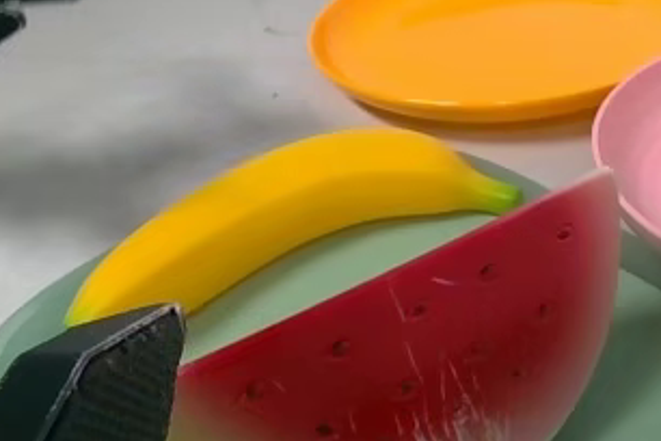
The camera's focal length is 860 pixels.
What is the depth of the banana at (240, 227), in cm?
29.6
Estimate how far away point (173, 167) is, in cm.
37.7
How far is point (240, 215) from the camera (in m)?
0.291
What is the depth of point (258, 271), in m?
0.298
